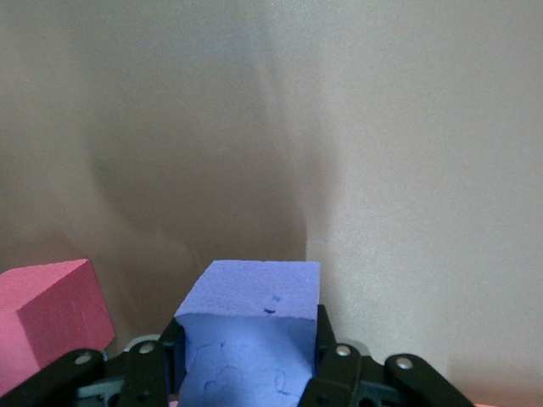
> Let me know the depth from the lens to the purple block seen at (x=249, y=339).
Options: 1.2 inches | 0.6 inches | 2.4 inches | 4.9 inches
4.9 inches
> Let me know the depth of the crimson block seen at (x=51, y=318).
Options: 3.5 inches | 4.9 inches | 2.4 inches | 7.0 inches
7.0 inches
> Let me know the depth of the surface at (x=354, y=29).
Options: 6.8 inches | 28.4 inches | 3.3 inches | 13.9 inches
6.8 inches
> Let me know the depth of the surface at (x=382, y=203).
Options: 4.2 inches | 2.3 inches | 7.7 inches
7.7 inches
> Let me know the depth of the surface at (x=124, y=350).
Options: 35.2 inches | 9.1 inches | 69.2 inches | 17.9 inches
9.1 inches
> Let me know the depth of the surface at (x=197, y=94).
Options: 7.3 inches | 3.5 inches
7.3 inches
